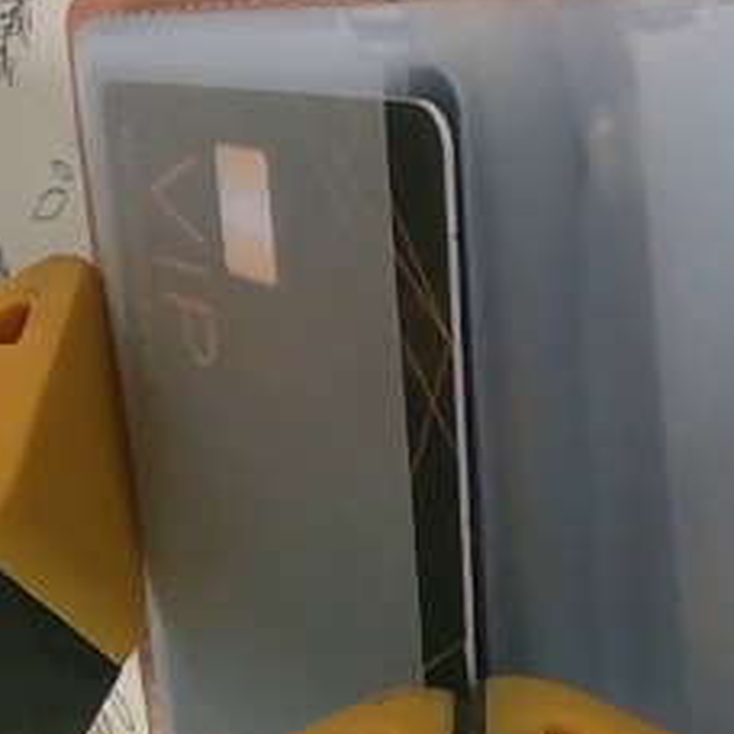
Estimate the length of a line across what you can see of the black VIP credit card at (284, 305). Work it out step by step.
True size ≈ 5.5 cm
Edge pixels: (274, 93), (304, 694)
Apparent size = √((304 − 274)² + (694 − 93)²) = 602 px
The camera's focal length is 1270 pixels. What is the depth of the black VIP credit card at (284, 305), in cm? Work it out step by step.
Depth = focal length × true size ÷ apparent size = 1270 × 5.5 ÷ 602 = 11.6 cm
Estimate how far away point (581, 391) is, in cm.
9.4
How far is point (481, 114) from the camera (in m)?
0.094
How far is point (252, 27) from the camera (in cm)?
10.6
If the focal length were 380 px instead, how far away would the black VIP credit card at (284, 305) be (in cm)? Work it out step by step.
Depth = focal length × true size ÷ apparent size = 380 × 5.5 ÷ 602 = 3.5 cm
